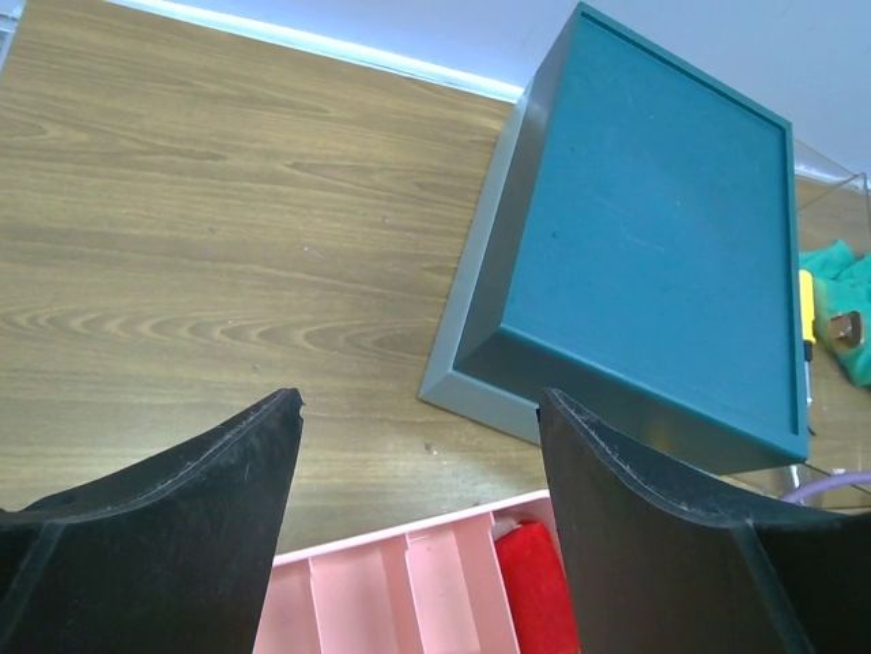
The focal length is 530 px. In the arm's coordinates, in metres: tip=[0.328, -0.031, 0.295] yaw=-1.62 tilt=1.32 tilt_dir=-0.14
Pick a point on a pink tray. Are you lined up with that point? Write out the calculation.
Pink tray: at (398, 613)
Where the gripper would land if lowered straight down: (303, 509)
Gap right in the picture: about 0.069 m
Gap up in the picture: about -0.069 m
Picture right, in the arm's axes = (cos(yaw), sin(yaw)) = (cos(-1.62), sin(-1.62)) = (-0.049, -0.999)
Picture up, in the arm's axes = (-sin(yaw), cos(yaw)) = (0.999, -0.049)
Move = gap right * picture right + gap up * picture up = 0.069 * (-0.049, -0.999) + (-0.069) * (0.999, -0.049) = (-0.072, -0.066) m
New position = tip + move = (0.328, -0.031) + (-0.072, -0.066) = (0.256, -0.097) m
Length of the move = sqrt((-0.072)^2 + (-0.066)^2) = 0.098 m
Lined up (within 0.02 m)? 0.098 >= 0.02, so no
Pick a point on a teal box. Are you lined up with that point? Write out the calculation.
Teal box: at (628, 279)
Where the gripper would land if lowered straight down: (303, 509)
Gap right in the picture: about 0.180 m
Gap up in the picture: about 0.134 m
Picture right, in the arm's axes = (cos(yaw), sin(yaw)) = (cos(-1.62), sin(-1.62)) = (-0.049, -0.999)
Picture up, in the arm's axes = (-sin(yaw), cos(yaw)) = (0.999, -0.049)
Move = gap right * picture right + gap up * picture up = 0.180 * (-0.049, -0.999) + 0.134 * (0.999, -0.049) = (0.125, -0.186) m
New position = tip + move = (0.328, -0.031) + (0.125, -0.186) = (0.453, -0.217) m
Length of the move = sqrt(0.125^2 + (-0.186)^2) = 0.224 m
Lined up (within 0.02 m)? 0.224 >= 0.02, so no
